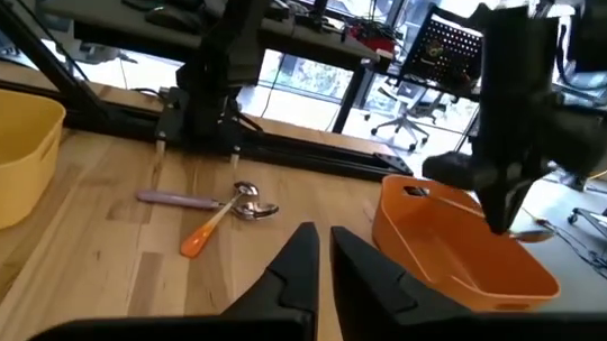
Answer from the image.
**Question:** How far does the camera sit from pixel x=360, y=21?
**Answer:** ~250.7cm

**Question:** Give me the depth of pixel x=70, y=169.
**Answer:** ~42.0cm

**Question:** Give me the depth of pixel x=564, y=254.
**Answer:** ~261.5cm

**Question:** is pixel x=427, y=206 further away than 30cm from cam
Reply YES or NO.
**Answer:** YES

